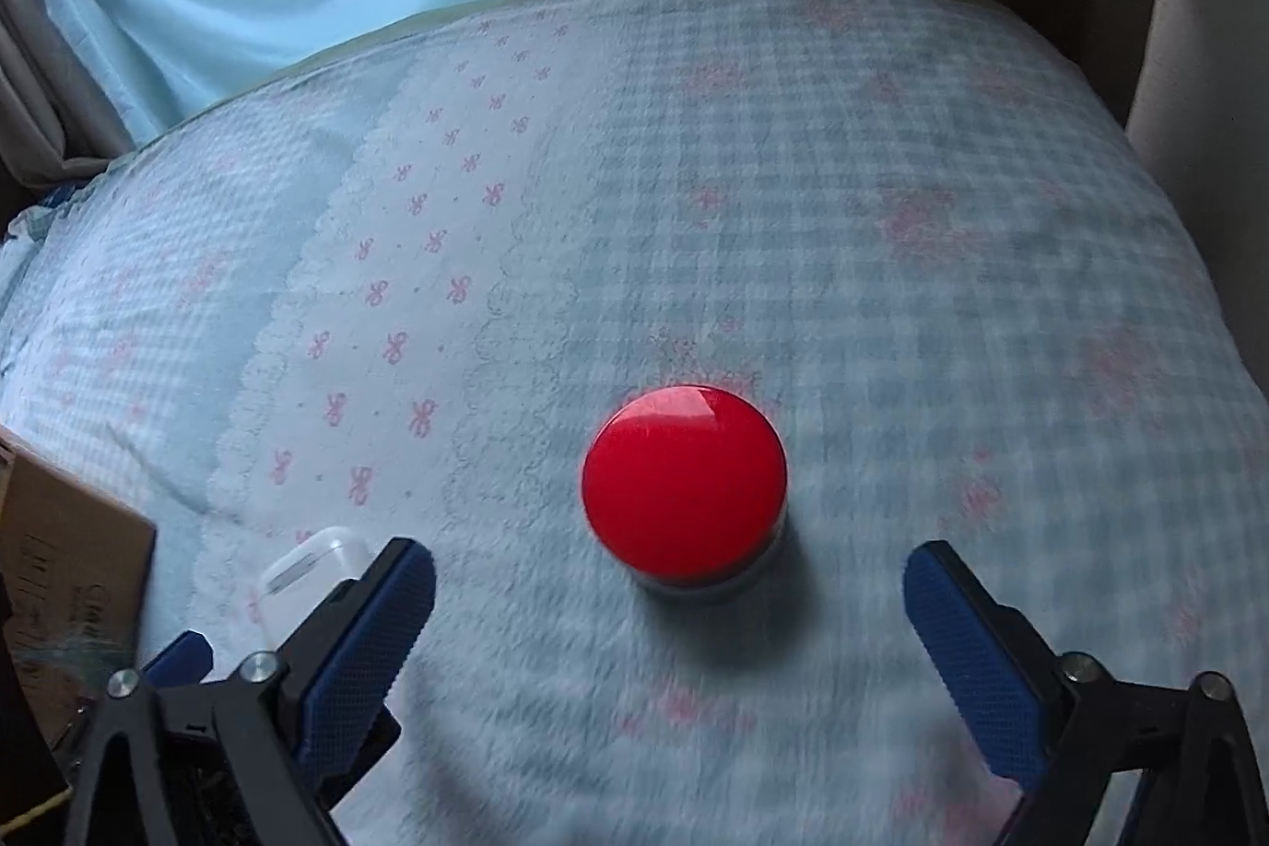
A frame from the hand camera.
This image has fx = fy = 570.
The round red lid at (x=686, y=480) width?
[A] 1.5 centimeters
[B] 10.4 centimeters
[C] 2.9 centimeters
[D] 5.5 centimeters
-> [D] 5.5 centimeters
Give me the range from the camera to the round red lid at (x=686, y=480).
[A] 14.2 centimeters
[B] 7.5 centimeters
[C] 27.1 centimeters
-> [A] 14.2 centimeters
What's the spatial distance between the earbud case at (x=310, y=567) and the round red lid at (x=686, y=480)?
[A] 14.1 centimeters
[B] 22.0 centimeters
[C] 9.0 centimeters
[D] 5.8 centimeters
-> [A] 14.1 centimeters
From the camera, how far is the earbud case at (x=310, y=567)?
[A] 16.6 centimeters
[B] 8.5 centimeters
-> [A] 16.6 centimeters
